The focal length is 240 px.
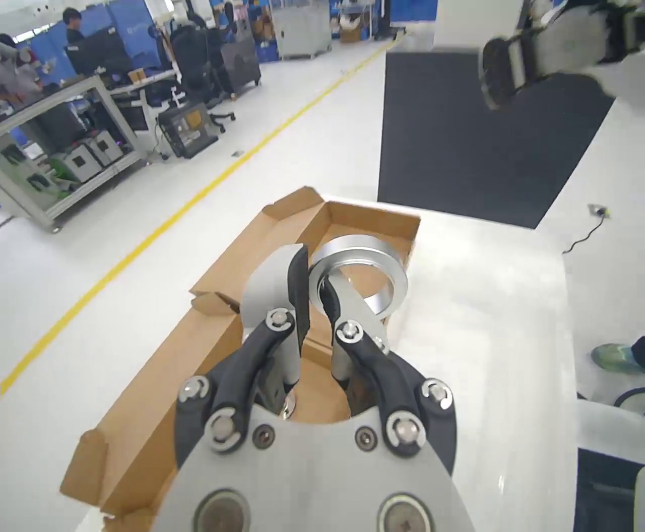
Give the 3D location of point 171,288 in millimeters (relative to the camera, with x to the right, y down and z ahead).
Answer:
(-897, 119, 1485)

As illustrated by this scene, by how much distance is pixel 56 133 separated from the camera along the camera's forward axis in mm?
2145

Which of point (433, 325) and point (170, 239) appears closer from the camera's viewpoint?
point (433, 325)

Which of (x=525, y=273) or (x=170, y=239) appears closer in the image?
(x=525, y=273)

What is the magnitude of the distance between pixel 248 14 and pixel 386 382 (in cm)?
758.9

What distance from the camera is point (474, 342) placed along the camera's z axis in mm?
385

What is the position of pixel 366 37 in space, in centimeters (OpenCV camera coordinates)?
(116.4, -523.2, 511.9)

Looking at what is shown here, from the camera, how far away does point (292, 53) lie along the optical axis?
4.76 meters

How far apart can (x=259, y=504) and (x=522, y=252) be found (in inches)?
24.34

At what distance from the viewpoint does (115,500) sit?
0.904 feet

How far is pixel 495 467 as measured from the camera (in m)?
0.28

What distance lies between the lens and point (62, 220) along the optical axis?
7.118ft

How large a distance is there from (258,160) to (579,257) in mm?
2484

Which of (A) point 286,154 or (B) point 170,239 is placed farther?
(A) point 286,154

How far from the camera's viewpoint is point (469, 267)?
0.47 meters

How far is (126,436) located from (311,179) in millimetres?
1967

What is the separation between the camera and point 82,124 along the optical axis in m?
2.42

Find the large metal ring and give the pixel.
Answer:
(360,274)
